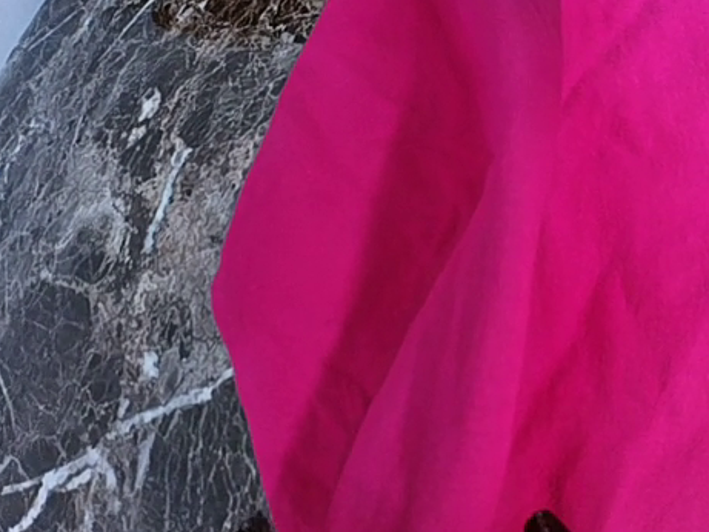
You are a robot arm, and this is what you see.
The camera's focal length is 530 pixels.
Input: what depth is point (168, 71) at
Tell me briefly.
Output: That's 20.8 cm.
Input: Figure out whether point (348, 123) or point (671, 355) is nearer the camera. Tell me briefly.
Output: Should be point (671, 355).
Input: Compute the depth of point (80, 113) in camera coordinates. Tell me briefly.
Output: Point (80, 113) sits about 22.1 cm away.
